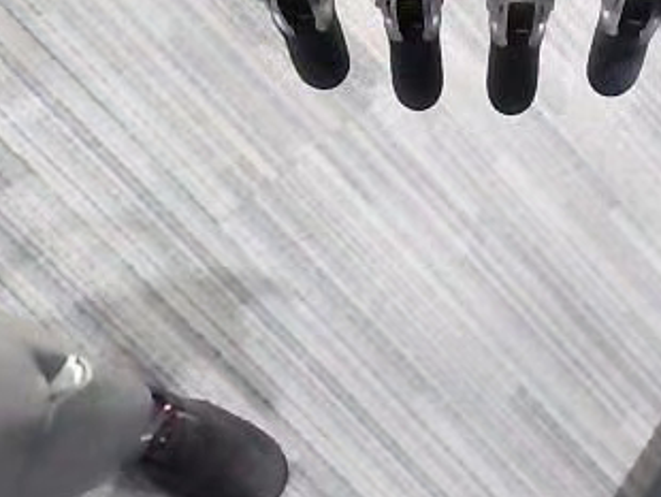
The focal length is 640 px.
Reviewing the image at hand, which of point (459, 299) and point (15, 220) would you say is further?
point (459, 299)

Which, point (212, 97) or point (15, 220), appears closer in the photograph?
point (15, 220)

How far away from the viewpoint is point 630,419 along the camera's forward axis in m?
0.611

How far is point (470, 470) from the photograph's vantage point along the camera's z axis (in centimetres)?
57.3

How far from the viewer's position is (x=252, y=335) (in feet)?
1.892

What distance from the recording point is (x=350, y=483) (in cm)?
55.6

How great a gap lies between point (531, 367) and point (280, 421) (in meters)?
0.239

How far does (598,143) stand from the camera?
693 millimetres

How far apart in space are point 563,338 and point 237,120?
37.3 centimetres

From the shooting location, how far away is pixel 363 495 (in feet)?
1.818

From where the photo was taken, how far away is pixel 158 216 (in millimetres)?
589

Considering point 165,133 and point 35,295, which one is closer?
point 35,295

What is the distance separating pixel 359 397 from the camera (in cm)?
57.7

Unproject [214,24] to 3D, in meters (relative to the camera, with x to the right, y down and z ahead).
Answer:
(-0.100, -0.205, 0.640)

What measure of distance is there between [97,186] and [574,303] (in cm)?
44.5

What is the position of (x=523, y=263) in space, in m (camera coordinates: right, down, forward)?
(0.194, 0.015, 0.637)

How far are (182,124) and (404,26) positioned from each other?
0.479 meters

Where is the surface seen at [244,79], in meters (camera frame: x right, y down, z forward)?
(-0.074, -0.154, 0.634)

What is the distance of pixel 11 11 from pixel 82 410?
1.358 feet

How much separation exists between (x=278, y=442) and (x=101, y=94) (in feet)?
1.063

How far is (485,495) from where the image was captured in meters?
0.569
